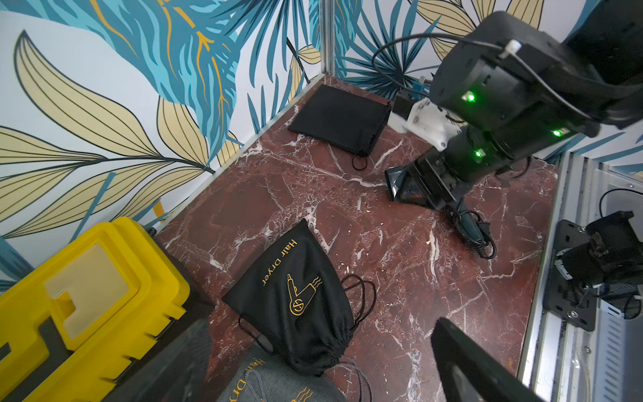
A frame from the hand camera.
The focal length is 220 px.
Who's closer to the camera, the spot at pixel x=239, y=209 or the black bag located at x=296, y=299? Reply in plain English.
Comparing how far the spot at pixel x=239, y=209 and the black bag located at x=296, y=299 are from the camera, the nearer is the black bag located at x=296, y=299.
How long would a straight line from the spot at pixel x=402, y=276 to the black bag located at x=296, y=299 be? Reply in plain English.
In the real scene, the spot at pixel x=402, y=276 and the black bag located at x=296, y=299 are separated by 0.215 meters, point to point.
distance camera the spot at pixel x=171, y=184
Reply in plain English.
Along the camera's viewing axis, the spot at pixel x=171, y=184 is 0.524 meters out.
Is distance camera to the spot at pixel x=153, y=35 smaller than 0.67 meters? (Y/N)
Y
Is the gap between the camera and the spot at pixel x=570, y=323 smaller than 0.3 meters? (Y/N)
N
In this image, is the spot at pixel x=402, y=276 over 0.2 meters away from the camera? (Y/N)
Y
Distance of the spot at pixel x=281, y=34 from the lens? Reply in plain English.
The camera's distance to the spot at pixel x=281, y=34 comes out to 0.611 meters.
